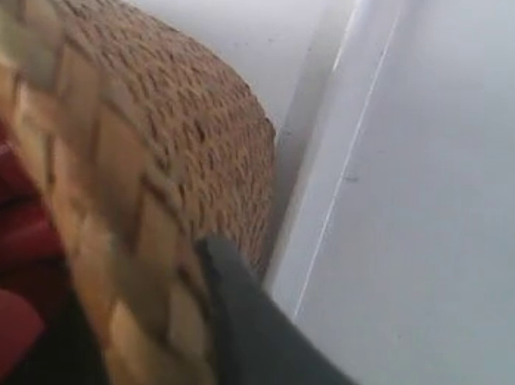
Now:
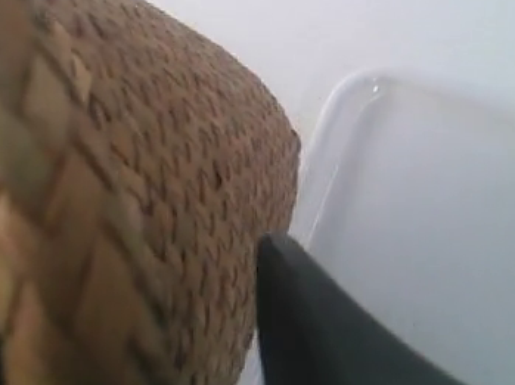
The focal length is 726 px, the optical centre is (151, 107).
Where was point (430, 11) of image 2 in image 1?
out of view
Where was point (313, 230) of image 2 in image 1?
[355, 136]
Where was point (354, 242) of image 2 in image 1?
[408, 146]
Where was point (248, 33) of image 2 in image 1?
out of view
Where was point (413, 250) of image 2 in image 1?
[484, 150]
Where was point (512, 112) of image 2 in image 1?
out of view
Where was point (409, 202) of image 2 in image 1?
[477, 91]
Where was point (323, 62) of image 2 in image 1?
out of view
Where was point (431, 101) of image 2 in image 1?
out of view
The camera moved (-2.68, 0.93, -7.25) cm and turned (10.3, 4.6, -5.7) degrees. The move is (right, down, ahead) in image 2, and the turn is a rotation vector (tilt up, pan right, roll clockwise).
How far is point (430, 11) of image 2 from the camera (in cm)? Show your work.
In image 1: out of view, so can't triangulate
Depth: about 37.3 cm
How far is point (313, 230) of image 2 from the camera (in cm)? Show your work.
In image 1: (355, 136)
Lens distortion: small
Without the rotation = (355, 136) rotated by (-10.3, -4.6, 5.7) degrees = (287, 285)
Shift in y = 285 - 230 = 55 px
Pixels from centre = 285 - 107 = 178 px
Depth = (focal length * move down - pixels from centre * move ahead) / shift = (726 * 0.93 - 178 * (-7.25)) / 55 = (675.18 - (-1290.5)) / 55 = 1965.68 / 55 = 35.7 cm
